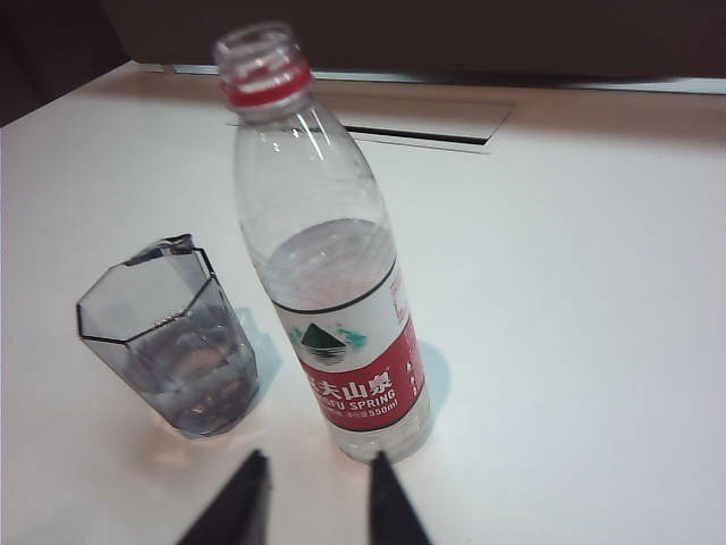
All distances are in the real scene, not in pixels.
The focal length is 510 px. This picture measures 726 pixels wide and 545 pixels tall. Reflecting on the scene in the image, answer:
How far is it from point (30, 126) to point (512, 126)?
33.33 inches

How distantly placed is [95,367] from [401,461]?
262 millimetres

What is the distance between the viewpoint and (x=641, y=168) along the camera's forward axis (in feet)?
1.483

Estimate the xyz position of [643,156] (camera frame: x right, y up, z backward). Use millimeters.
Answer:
(246, 103, -464)

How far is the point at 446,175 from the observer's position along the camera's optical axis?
510mm

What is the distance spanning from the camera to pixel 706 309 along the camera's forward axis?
329 mm

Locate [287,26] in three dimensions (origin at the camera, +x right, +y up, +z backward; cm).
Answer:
(-11.6, 34.6, -73.5)

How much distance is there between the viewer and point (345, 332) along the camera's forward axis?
0.223 meters

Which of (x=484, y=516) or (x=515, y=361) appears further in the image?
(x=515, y=361)

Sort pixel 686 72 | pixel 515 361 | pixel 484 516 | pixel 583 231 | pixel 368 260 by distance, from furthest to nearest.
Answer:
pixel 686 72 → pixel 583 231 → pixel 515 361 → pixel 484 516 → pixel 368 260

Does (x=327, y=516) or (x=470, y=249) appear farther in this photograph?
(x=470, y=249)

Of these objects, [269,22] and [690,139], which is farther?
[269,22]

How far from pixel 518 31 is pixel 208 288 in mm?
464

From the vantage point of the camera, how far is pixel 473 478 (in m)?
0.279

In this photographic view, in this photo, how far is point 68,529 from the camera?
0.307 meters

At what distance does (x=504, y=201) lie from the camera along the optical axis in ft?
1.502

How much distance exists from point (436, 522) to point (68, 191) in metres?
0.632

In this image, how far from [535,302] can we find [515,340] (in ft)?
0.121

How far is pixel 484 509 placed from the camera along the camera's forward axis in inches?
10.49

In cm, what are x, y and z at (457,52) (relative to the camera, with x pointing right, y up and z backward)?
(10.6, 26.2, -62.2)

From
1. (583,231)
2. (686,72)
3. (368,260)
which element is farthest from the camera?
(686,72)

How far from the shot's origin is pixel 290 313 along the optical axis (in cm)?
22.0

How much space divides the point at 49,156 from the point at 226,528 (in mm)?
872
